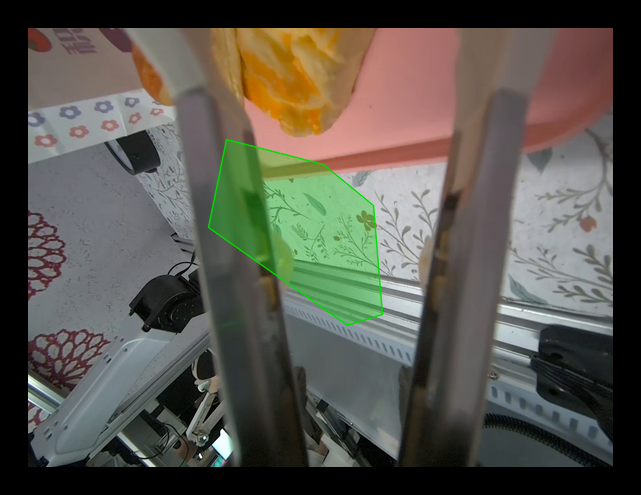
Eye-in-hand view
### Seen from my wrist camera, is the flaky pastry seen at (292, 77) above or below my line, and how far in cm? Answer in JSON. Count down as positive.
{"down_cm": -10}

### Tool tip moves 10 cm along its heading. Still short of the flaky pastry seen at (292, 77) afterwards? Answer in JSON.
{"answer": false}

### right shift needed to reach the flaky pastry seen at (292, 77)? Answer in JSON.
{"answer": false}

